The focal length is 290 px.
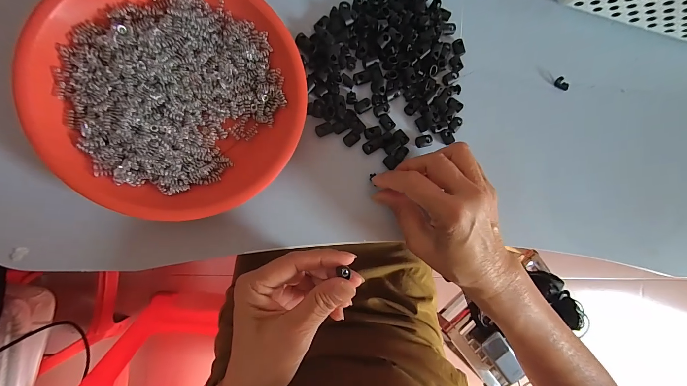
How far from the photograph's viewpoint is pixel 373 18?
272mm

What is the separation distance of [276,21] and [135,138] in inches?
5.66

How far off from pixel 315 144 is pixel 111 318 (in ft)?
2.69

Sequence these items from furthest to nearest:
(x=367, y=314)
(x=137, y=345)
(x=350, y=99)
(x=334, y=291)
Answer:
(x=137, y=345), (x=367, y=314), (x=350, y=99), (x=334, y=291)

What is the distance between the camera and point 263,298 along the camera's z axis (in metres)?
0.21

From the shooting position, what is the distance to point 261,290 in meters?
0.21

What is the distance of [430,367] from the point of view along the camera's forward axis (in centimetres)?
36.1

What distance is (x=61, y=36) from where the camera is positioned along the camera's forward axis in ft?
0.70

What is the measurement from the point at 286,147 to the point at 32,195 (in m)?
0.20

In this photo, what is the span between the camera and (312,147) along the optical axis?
0.879ft

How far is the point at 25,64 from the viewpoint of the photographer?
203mm

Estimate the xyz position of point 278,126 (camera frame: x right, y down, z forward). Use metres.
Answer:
(-0.055, -0.056, 0.249)

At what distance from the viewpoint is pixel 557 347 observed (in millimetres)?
260

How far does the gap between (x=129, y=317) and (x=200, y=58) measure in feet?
2.89

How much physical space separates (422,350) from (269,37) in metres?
0.39

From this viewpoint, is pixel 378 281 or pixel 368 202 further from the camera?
pixel 378 281

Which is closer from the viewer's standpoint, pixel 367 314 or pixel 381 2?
pixel 381 2

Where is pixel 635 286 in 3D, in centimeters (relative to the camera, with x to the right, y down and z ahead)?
(108.0, 34.7, 108.1)

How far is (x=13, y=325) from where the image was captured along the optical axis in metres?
0.44

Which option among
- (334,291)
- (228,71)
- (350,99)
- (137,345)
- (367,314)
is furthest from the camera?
(137,345)

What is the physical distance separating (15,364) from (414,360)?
597 mm

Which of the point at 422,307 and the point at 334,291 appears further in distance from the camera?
the point at 422,307

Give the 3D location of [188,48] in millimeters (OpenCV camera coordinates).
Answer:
(-125, -116, 236)
